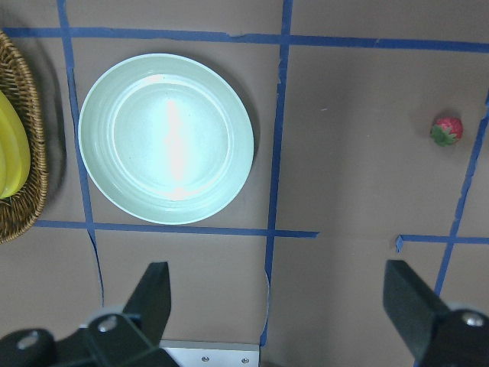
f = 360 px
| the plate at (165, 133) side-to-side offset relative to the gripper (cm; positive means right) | -11.7 |
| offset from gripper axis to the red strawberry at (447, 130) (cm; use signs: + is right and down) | +19.9, -4.6 |
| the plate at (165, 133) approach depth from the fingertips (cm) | 27.0 |
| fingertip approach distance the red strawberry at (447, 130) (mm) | 250 |
